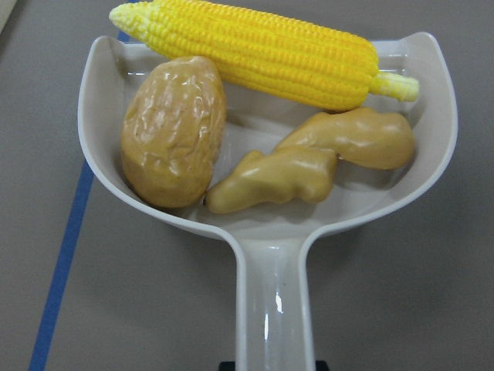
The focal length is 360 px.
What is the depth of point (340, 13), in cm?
33.8
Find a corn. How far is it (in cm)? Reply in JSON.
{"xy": [304, 62], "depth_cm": 22.0}
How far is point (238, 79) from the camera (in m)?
0.230
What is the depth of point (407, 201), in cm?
18.1
